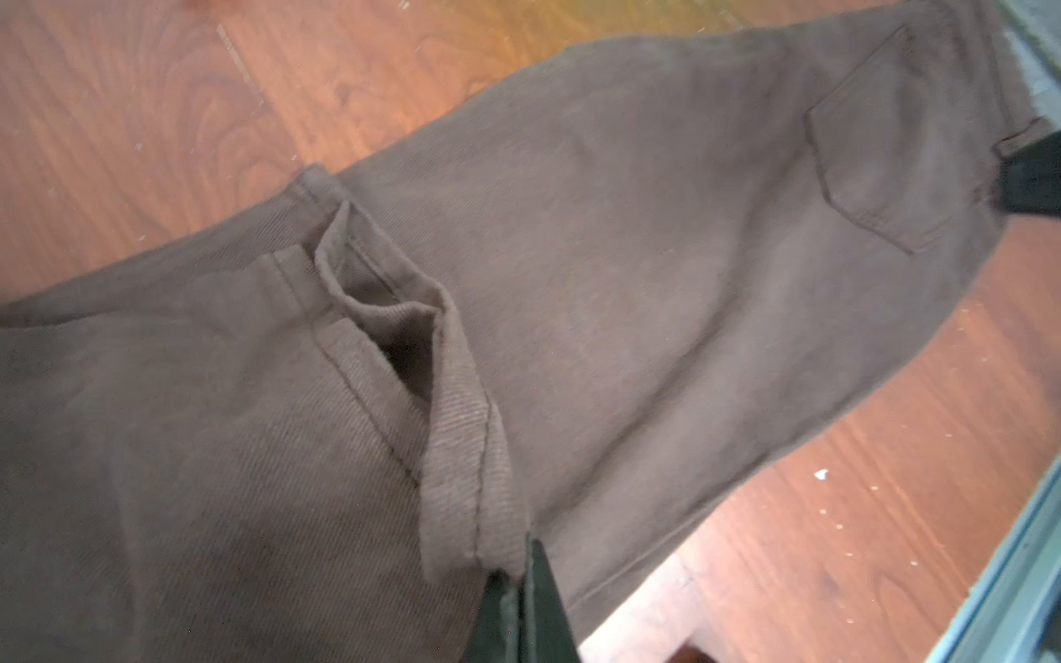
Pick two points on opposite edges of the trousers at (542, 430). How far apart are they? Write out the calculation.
Actual span ≈ 24.9 cm
Endpoints: (409, 136), (620, 601)
Apparent span = √((620 − 409)² + (601 − 136)²) = 511 px
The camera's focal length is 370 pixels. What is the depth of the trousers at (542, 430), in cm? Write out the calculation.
Distance from the camera = focal length × actual span / apparent span = 370 × 24.9 / 511 = 18.0 cm
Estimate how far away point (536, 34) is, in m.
0.25
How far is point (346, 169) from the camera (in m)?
0.20
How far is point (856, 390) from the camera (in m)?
0.22
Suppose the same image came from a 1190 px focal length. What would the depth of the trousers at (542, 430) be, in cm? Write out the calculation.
Distance from the camera = focal length × actual span / apparent span = 1190 × 24.9 / 511 = 58.0 cm
